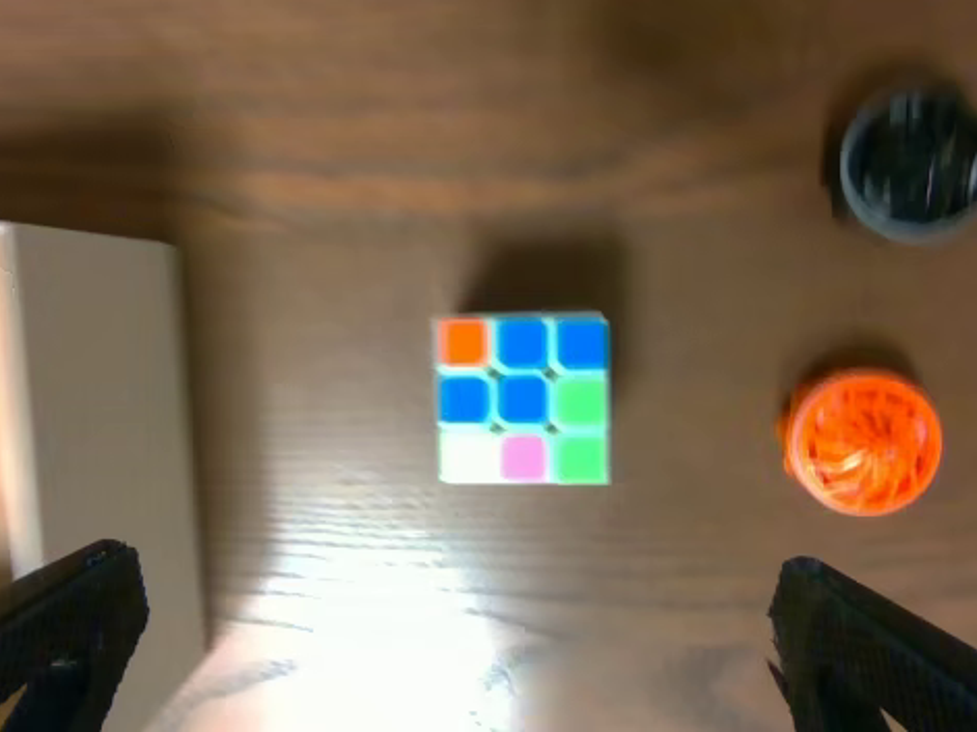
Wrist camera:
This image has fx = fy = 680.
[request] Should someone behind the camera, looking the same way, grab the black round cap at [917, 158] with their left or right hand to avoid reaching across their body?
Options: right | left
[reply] right
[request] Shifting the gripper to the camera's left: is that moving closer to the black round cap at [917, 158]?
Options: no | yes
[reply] no
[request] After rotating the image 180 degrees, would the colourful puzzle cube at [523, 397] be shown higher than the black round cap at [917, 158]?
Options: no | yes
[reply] yes
